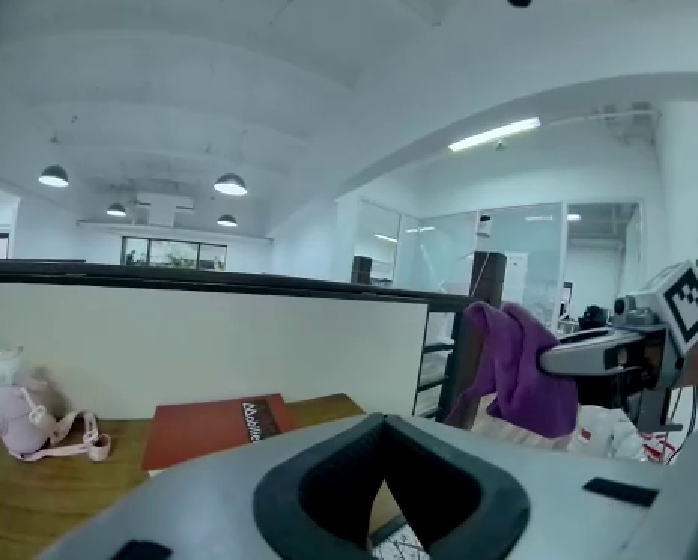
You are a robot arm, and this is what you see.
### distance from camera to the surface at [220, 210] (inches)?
215.3

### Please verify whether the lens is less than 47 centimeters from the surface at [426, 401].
No

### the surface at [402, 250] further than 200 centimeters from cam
Yes

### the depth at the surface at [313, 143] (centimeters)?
365.6

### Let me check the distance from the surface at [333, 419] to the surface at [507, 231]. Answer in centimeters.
347.2

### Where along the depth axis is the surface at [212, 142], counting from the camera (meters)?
3.527

